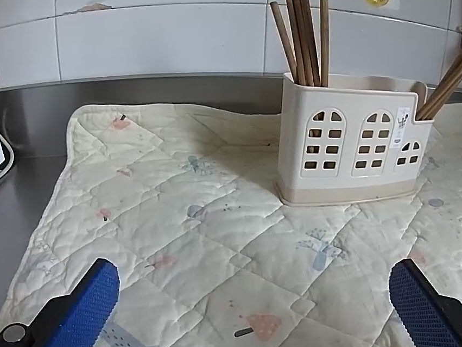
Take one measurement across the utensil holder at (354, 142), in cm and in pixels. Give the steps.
Physical size ≈ 15.6 cm
Opposite edges: (352, 202), (357, 77)
Apparent size = √((357 - 352)² + (202 - 77)²) = 125 px
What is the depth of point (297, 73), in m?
0.322
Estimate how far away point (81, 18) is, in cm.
42.6
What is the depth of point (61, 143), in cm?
49.4
